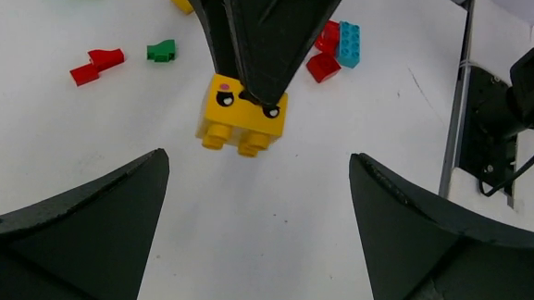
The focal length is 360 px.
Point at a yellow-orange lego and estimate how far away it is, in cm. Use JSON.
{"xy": [232, 120], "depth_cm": 13.6}
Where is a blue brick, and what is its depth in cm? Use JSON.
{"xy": [348, 51], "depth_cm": 49.7}
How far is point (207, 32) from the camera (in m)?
0.185
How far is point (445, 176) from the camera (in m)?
0.488
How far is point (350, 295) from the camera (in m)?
0.379
